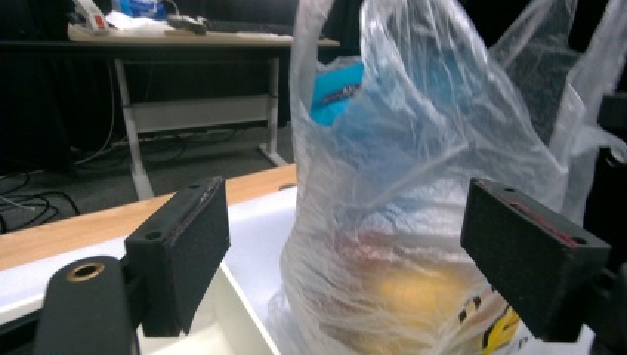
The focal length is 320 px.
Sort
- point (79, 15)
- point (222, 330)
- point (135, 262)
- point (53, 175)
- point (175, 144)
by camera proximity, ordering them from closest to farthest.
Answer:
point (135, 262) < point (222, 330) < point (79, 15) < point (53, 175) < point (175, 144)

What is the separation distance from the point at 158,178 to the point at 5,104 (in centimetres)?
64.4

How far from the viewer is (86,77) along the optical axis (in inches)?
62.91

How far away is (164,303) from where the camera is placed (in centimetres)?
6.6

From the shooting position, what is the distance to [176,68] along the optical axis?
166.4cm

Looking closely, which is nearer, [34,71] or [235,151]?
[34,71]

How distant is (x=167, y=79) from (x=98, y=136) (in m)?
0.508

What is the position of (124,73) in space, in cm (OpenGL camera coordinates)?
(-83.5, 46.3, -140.7)

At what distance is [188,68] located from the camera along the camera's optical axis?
1685 millimetres

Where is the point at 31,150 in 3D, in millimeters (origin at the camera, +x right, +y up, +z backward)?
(-1208, 120, -1362)

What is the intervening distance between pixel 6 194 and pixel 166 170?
0.656 meters

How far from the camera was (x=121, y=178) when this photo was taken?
161.7 cm

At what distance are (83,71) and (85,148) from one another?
412mm

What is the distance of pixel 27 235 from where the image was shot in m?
0.409

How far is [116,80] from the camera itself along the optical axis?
4.940 ft

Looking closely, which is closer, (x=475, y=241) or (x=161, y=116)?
(x=475, y=241)

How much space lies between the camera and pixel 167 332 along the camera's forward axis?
2.69 inches
